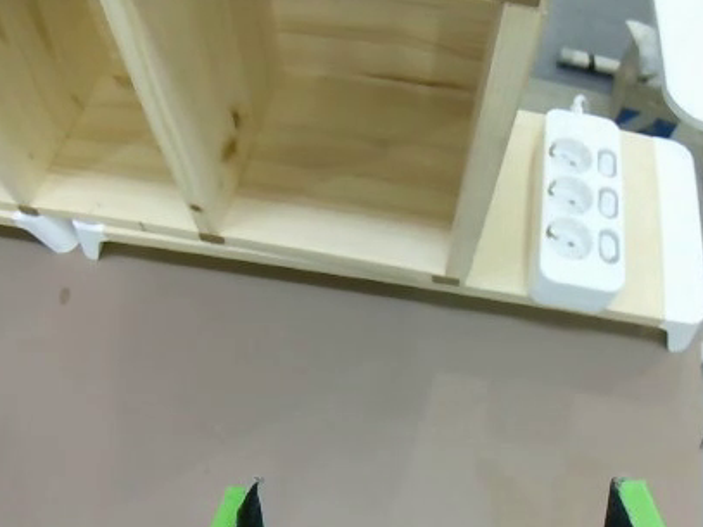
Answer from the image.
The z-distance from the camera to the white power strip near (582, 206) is 47.2 cm.
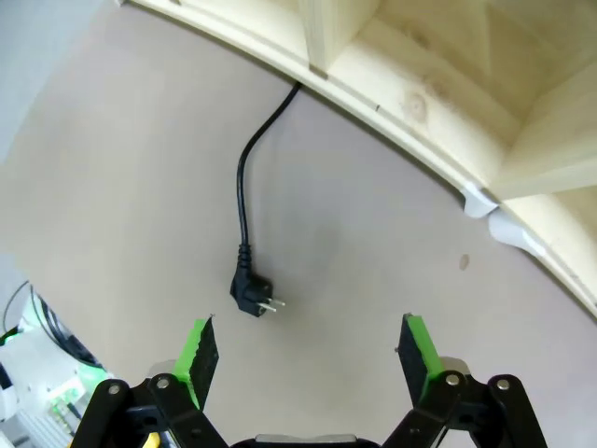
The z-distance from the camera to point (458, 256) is 32.1 cm.
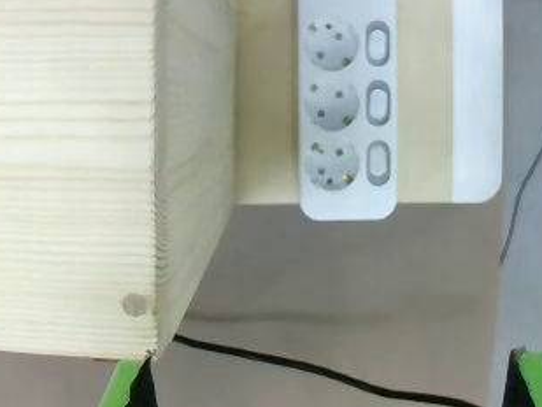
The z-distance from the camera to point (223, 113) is 38.1 cm.
